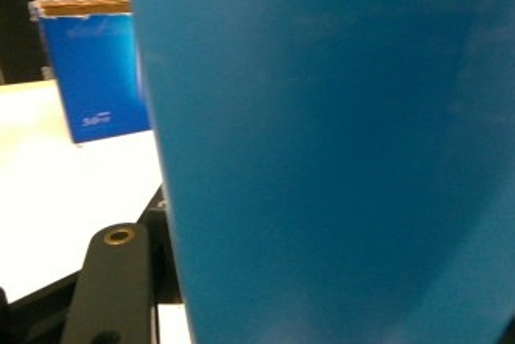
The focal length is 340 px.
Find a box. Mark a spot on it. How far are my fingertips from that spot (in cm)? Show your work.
Where the fingertips would meet: pixel (282, 176), depth: about 11.2 cm
Box: pixel (86, 27), depth: about 39.2 cm
Ahead = object depth - fingertip depth = 39.2 - 11.2 = 28.0 cm
Right of the fingertips: about -20.7 cm
Down from the fingertips: about -15.7 cm
Straight-line distance = sqrt(ahead^2 + right^2 + down^2) = sqrt(28.0^2 + (-20.7)^2 + (-15.7)^2) = 38.2 cm
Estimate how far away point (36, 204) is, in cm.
35.8
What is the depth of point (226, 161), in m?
0.050
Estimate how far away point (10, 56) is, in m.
1.559
